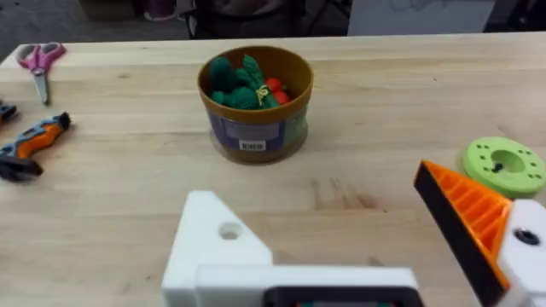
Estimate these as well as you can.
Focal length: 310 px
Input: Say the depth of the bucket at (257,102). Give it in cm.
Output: About 37.5 centimeters
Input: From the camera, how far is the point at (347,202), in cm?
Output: About 37.0 centimeters
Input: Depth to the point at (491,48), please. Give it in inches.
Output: About 23.3 inches
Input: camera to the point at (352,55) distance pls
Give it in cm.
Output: About 58.2 centimeters
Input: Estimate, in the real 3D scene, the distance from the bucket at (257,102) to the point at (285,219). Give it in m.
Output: About 0.142 meters
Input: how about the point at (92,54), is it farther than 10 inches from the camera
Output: Yes
